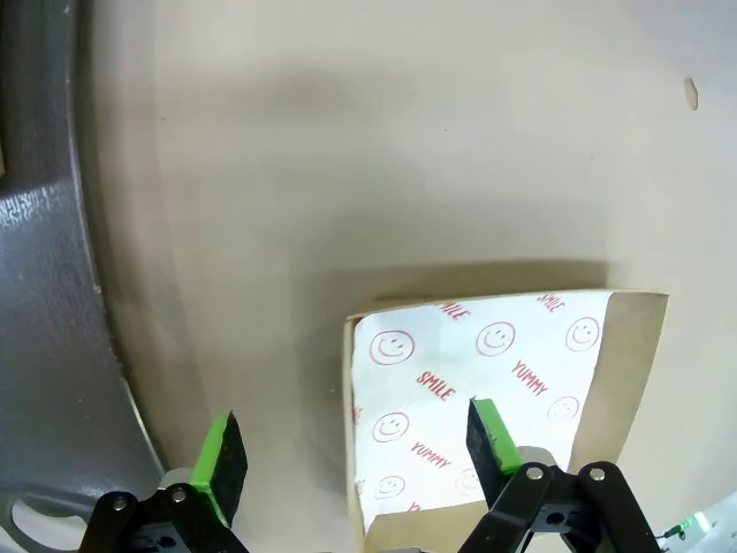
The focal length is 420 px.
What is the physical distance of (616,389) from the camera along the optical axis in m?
0.174

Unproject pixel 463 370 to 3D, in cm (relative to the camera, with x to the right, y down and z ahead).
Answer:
(4.5, 3.7, 17.5)

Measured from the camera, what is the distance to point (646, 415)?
211 mm

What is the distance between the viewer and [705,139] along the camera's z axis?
0.505 ft

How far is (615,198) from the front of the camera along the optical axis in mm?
162

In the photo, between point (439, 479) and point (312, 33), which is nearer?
point (312, 33)

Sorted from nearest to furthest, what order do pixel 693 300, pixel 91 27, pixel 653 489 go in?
pixel 91 27 < pixel 693 300 < pixel 653 489

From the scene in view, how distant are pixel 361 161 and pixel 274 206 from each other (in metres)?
0.036

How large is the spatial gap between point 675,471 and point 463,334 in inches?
10.06

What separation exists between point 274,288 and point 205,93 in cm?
8.1

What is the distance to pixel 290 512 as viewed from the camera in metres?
0.210

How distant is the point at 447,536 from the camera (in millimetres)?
198

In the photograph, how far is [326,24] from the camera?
0.131m

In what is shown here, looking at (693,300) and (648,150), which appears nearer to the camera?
(648,150)

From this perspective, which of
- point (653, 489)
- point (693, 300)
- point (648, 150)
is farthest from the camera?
point (653, 489)

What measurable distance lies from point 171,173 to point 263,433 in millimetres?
124

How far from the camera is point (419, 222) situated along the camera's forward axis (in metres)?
0.159

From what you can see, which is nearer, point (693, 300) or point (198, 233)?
point (198, 233)

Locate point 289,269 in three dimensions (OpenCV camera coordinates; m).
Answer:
(-0.028, -0.006, 0.162)

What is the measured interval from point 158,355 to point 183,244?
0.054 metres

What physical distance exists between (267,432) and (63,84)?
0.179m

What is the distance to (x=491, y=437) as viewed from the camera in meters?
0.109

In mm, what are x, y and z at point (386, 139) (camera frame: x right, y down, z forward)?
(9, -53, 148)
